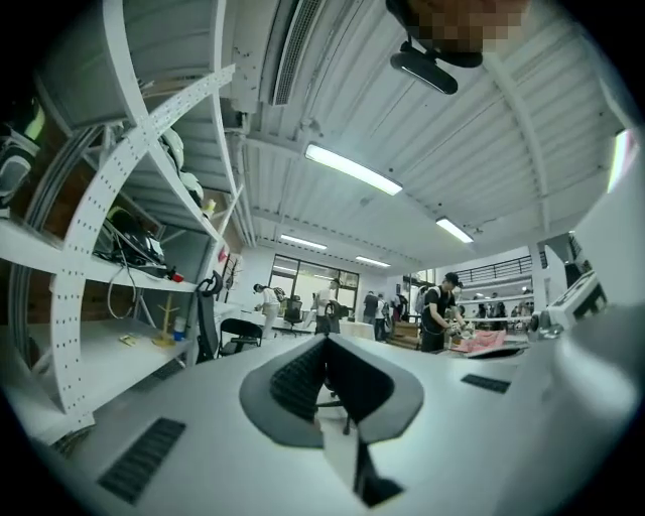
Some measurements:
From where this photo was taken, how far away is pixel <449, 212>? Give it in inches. 87.4 in.
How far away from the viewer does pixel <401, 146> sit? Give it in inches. 56.5 in.
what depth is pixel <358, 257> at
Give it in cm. 454.1 cm.
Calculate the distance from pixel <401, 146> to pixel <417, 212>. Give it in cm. 114.0 cm.
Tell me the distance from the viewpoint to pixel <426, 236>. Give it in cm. 319.5 cm.
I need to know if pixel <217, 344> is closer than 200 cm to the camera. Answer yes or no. Yes.
